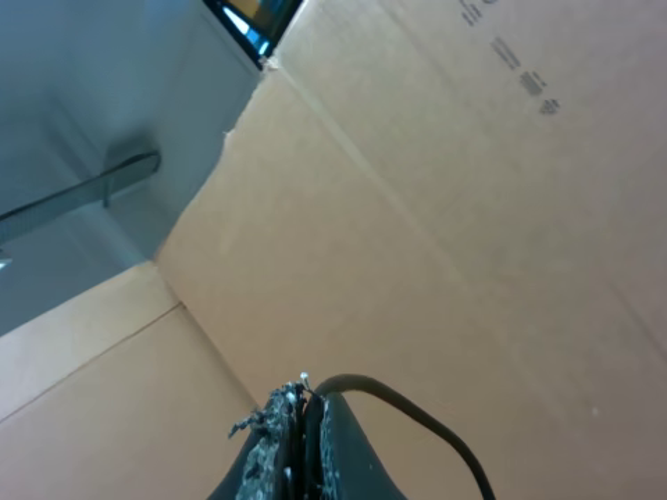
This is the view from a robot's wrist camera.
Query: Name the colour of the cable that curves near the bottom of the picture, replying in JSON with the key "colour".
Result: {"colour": "black"}
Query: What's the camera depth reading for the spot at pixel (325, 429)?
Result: About 0.07 metres
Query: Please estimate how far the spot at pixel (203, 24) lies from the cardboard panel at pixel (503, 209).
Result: About 3.26 metres
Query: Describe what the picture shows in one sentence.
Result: A tilted close-up shows large brown cardboard panels, with a dark gripper and a curved cable at the bottom edge and a grey surface at the upper left.
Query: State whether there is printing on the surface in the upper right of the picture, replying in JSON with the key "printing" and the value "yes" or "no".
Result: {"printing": "yes"}
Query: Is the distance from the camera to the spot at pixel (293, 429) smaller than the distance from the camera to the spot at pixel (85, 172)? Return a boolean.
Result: True
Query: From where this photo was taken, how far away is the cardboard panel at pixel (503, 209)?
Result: About 0.45 metres
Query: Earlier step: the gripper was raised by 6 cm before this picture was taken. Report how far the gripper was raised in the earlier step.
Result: 6 cm
